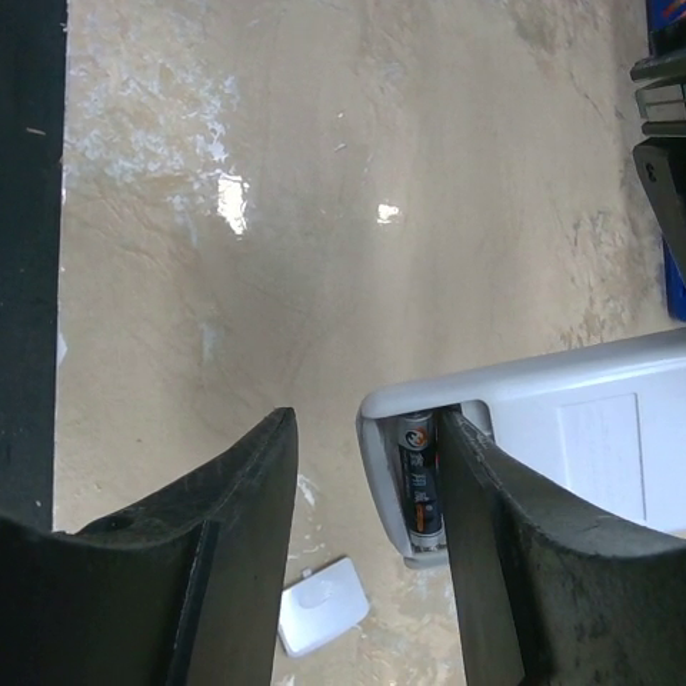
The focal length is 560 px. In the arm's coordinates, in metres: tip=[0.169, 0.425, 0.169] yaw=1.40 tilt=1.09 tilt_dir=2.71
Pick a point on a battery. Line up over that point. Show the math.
Battery: pixel (415, 429)
Where the gripper would land: (366, 419)
Offset right in the image ~ 0.007 m
Offset up in the image ~ -0.003 m
Image right, in the arm's axes = (cos(yaw), sin(yaw)) = (cos(1.40), sin(1.40)) = (0.170, 0.985)
Image up, in the arm's axes = (-sin(yaw), cos(yaw)) = (-0.985, 0.170)
Move = offset right * image right + offset up * image up = 0.007 * (0.170, 0.985) + (-0.003) * (-0.985, 0.170) = (0.004, 0.006) m
Target = tip + move = (0.169, 0.425) + (0.004, 0.006) = (0.173, 0.431) m
Length of the move = sqrt(0.004**2 + 0.006**2) = 0.007 m
Lined up before the move (within 0.02 m)? 0.007 < 0.02, so yes
